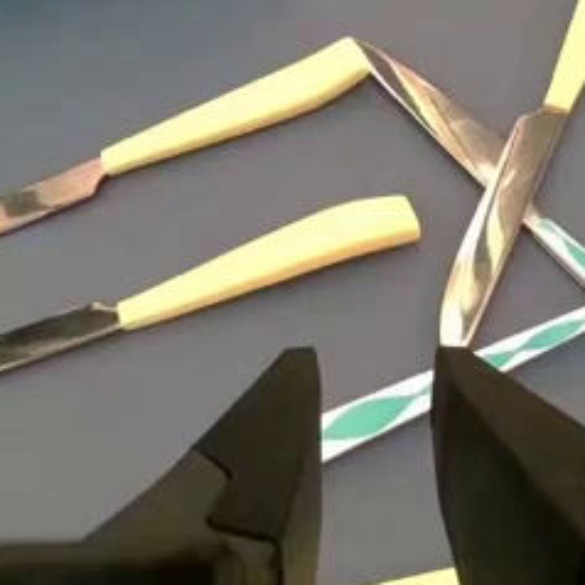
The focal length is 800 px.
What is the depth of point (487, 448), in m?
0.082
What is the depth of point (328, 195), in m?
0.300
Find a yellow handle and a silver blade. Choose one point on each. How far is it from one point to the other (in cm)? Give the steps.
Yellow handle: pixel (372, 224), depth ≈ 27.9 cm
Silver blade: pixel (11, 212), depth ≈ 31.3 cm
Difference in the image plane ≈ 13.8 cm
Depth difference = 31.3 - 27.9 = 3.4 cm
Straight-line distance = √(difference in the image plane² + depth difference²) = √(13.8² + 3.4²) = 14.2 cm
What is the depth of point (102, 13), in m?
0.363
